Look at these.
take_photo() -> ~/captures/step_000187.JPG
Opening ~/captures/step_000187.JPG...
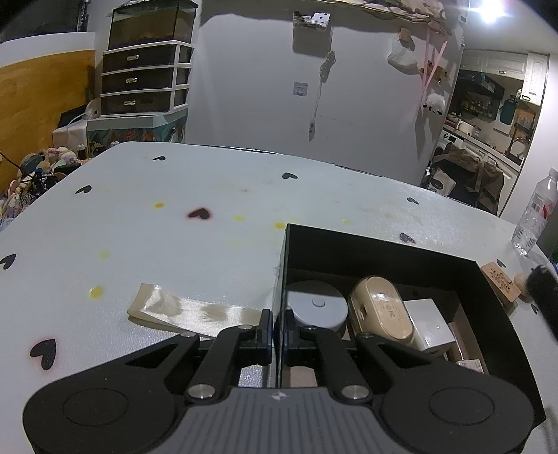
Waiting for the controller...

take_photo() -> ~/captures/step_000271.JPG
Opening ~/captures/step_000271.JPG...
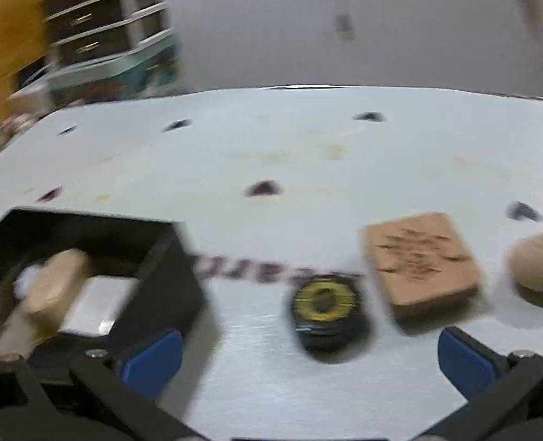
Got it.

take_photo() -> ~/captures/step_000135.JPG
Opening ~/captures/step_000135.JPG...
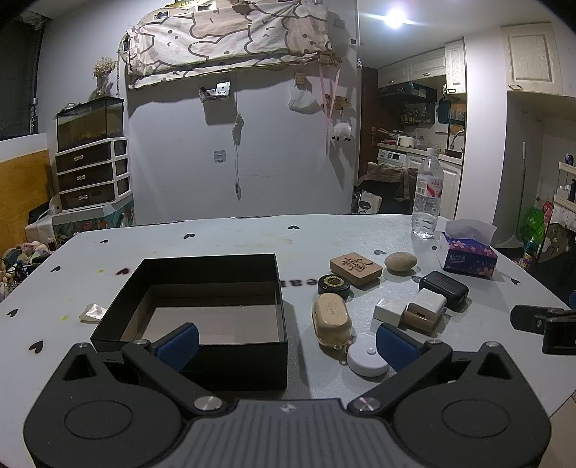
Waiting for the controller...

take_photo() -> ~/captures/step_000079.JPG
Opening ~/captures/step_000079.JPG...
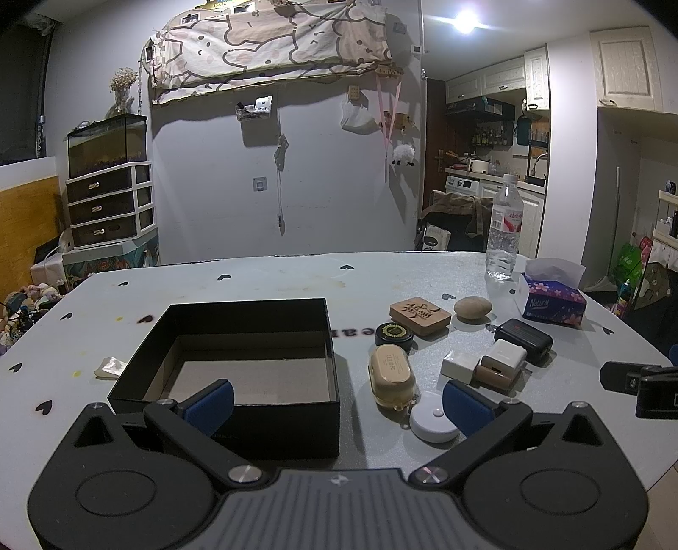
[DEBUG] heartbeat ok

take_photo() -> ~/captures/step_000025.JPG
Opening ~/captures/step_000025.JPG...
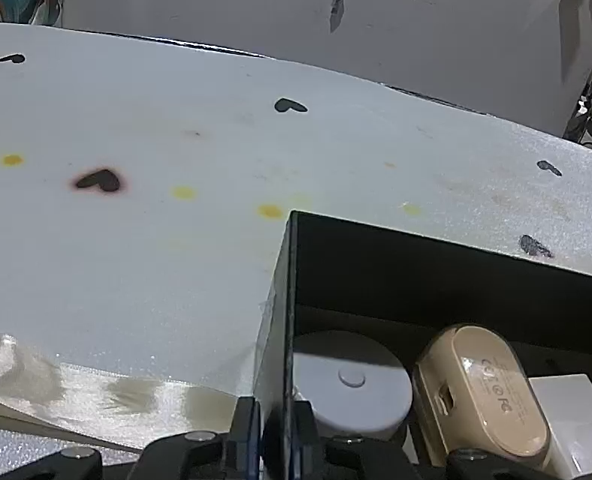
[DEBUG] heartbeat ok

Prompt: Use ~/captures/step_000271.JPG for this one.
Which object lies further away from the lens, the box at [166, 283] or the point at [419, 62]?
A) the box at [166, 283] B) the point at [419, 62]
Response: B

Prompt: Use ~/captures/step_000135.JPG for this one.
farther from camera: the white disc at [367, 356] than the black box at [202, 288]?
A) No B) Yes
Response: A

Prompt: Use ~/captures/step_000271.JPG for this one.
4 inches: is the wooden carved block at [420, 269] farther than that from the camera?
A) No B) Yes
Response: B

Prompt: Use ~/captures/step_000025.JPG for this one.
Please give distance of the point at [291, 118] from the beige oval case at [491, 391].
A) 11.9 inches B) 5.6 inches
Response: A

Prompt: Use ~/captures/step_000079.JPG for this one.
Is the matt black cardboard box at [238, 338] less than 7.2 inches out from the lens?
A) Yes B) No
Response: B

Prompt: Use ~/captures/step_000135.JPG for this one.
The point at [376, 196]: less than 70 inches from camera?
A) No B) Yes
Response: B

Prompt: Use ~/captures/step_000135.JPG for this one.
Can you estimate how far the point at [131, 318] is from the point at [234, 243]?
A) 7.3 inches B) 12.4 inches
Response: B

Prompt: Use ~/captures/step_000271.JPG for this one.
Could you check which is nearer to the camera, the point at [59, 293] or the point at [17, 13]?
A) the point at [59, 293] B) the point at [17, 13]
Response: A

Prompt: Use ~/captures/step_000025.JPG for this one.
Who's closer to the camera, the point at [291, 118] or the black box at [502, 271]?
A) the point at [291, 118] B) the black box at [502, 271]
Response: B

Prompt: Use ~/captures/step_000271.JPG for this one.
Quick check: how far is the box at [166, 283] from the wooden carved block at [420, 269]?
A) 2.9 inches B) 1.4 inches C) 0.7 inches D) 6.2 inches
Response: D

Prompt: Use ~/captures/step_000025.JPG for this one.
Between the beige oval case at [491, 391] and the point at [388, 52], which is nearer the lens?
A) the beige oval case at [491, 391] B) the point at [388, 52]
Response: A

